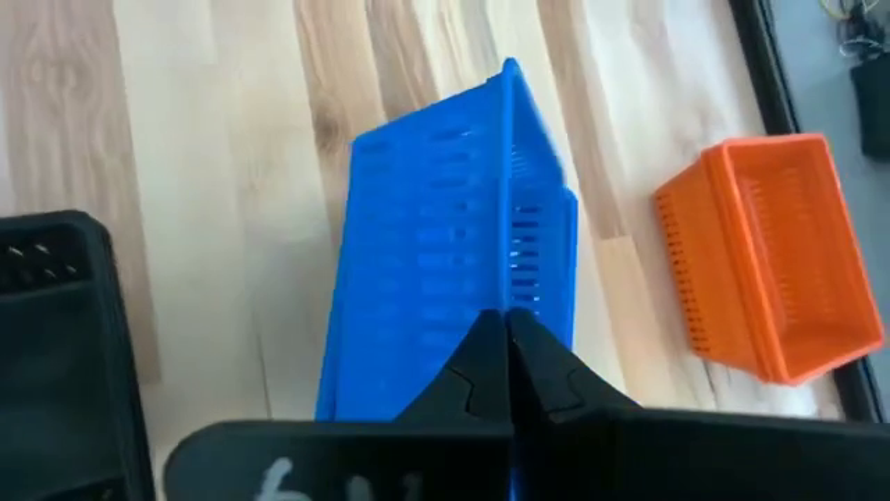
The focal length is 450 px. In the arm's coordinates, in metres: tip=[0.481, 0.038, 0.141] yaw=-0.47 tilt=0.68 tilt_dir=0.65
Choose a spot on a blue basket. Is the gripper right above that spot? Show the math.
Blue basket: pixel (462, 227)
Where the gripper would land: (377, 351)
Gap right in the image ~ -0.004 m
Gap up in the image ~ 0.029 m
Image right, in the arm's axes = (cos(yaw), sin(yaw)) = (cos(-0.47), sin(-0.47)) = (0.892, -0.453)
Image up, in the arm's axes = (-sin(yaw), cos(yaw)) = (0.453, 0.892)
Move = gap right * image right + gap up * image up = -0.004 * (0.892, -0.453) + 0.029 * (0.453, 0.892) = (0.010, 0.028) m
Target = tip + move = (0.481, 0.038) + (0.010, 0.028) = (0.491, 0.066) m
Length of the move = sqrt(0.010**2 + 0.028**2) = 0.030 m
Lined up (within 0.02 m)? 0.030 >= 0.02, so no
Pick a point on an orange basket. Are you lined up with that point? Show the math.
Orange basket: pixel (771, 188)
Where the gripper would land: (377, 351)
Gap right in the image ~ 0.302 m
Gap up in the image ~ 0.129 m
Image right, in the arm's axes = (cos(yaw), sin(yaw)) = (cos(-0.47), sin(-0.47)) = (0.892, -0.453)
Image up, in the arm's axes = (-sin(yaw), cos(yaw)) = (0.453, 0.892)
Move = gap right * image right + gap up * image up = 0.302 * (0.892, -0.453) + 0.129 * (0.453, 0.892) = (0.328, -0.022) m
Target = tip + move = (0.481, 0.038) + (0.328, -0.022) = (0.809, 0.016) m
Length of the move = sqrt(0.328**2 + (-0.022)**2) = 0.329 m
Lined up (within 0.02 m)? 0.329 >= 0.02, so no
